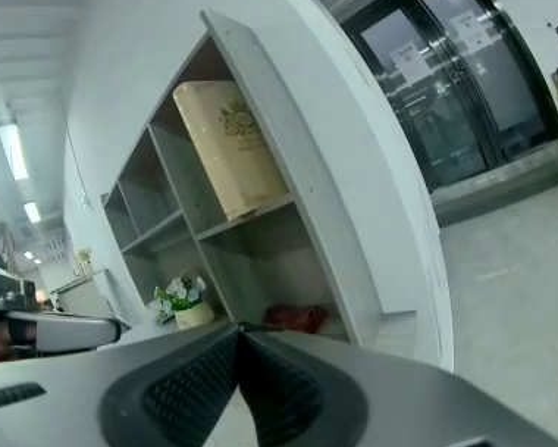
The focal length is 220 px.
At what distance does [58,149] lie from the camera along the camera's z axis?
5.929ft

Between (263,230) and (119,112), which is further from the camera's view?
(119,112)

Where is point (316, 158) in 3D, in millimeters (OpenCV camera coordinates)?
(63, -106, 356)

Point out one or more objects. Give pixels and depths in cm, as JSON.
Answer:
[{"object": "book", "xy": [231, 150], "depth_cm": 31.3}]

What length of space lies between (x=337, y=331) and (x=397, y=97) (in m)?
3.052

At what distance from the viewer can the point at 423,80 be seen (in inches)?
87.59

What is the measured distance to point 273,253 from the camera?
1.648 ft

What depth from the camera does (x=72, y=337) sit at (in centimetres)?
12.6

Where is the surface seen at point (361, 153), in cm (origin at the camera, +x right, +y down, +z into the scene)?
(13.9, -11.3, 35.4)

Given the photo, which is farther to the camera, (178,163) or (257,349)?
(178,163)

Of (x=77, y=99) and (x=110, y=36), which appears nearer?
(x=110, y=36)

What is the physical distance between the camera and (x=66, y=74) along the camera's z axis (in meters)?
1.112

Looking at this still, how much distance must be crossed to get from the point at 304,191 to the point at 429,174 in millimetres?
2985

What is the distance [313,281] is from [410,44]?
3.210 meters

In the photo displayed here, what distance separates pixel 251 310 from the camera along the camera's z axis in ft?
1.615

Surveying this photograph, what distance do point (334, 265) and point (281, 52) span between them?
1.257ft

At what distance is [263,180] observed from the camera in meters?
0.334

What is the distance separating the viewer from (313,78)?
34.6 centimetres
